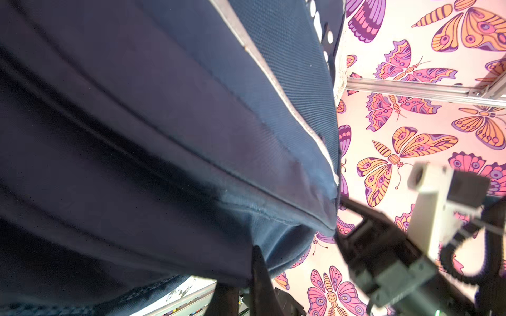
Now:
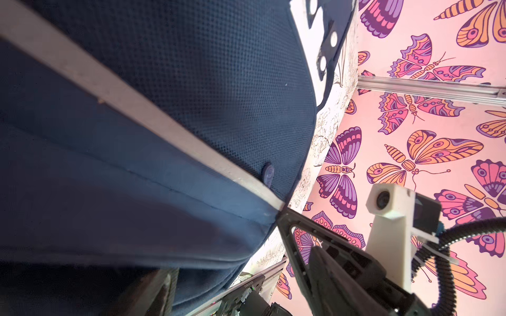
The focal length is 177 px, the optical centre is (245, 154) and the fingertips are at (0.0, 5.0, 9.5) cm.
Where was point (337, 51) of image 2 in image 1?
[335, 48]
